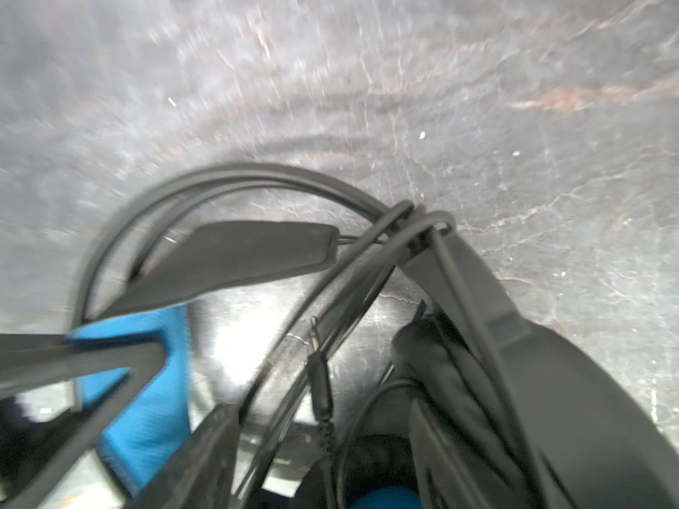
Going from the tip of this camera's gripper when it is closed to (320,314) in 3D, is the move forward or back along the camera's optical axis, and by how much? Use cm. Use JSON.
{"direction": "forward", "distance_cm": 6.6}

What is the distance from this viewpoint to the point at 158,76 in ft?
0.499

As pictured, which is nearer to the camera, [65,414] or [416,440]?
[416,440]

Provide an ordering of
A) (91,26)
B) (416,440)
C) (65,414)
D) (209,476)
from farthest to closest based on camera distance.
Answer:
(91,26), (65,414), (416,440), (209,476)

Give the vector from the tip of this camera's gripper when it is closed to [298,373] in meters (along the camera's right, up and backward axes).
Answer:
(-0.018, -0.016, -0.072)

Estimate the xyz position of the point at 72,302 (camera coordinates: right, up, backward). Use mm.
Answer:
(-169, -28, -169)

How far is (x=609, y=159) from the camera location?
145 mm

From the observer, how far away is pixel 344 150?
151 mm

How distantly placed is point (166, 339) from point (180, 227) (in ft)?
0.196

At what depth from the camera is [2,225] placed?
16.7 cm

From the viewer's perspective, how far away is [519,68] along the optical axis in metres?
0.143

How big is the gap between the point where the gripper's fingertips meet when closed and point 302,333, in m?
0.071

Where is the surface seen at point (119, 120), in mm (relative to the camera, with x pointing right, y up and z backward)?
(-127, 72, -156)

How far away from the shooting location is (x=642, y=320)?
0.501ft

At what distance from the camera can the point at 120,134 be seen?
15.7cm

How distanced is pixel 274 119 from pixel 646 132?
0.181 metres

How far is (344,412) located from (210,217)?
5.17 inches

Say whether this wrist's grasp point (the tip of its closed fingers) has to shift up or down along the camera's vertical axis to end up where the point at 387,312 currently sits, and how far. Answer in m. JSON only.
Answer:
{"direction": "up", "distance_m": 0.020}

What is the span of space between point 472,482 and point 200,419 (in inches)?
6.60

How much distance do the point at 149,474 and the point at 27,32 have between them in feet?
0.775

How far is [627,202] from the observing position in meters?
0.147

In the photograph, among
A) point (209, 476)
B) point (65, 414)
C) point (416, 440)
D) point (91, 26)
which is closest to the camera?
point (209, 476)

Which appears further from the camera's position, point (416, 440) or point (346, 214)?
point (346, 214)

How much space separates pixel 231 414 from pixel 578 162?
7.26 inches

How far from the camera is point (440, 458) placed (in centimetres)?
7.4

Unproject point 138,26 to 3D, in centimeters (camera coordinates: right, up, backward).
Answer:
(-11.1, 11.8, -15.0)
